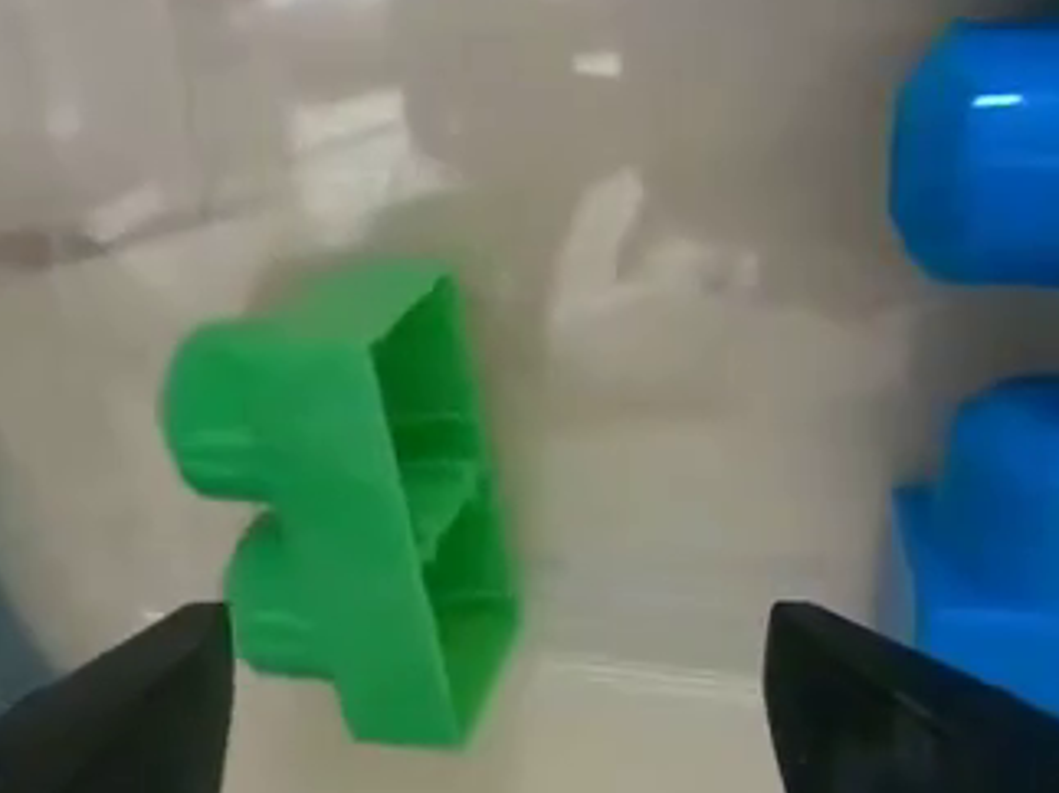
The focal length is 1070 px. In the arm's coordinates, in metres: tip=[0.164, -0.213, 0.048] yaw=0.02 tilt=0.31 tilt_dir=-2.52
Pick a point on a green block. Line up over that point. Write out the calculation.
Green block: pixel (355, 512)
Spot straight below the gripper: (585, 401)
Error right in the image ≈ -0.022 m
Error up in the image ≈ 0.002 m
Image right, in the arm's axes = (cos(yaw), sin(yaw)) = (cos(0.02), sin(0.02)) = (1.000, 0.020)
Image up, in the arm's axes = (-sin(yaw), cos(yaw)) = (-0.020, 1.000)
Move = error right × image right + error up × image up = -0.022 × (1.000, 0.020) + 0.002 × (-0.020, 1.000) = (-0.022, 0.002) m
New position = tip + move = (0.164, -0.213) + (-0.022, 0.002) = (0.142, -0.211) m
Distance to move = √((-0.022)² + 0.002²) = 0.022 m
Lined up already (within 0.02 m)? 0.022 ≥ 0.02, so no
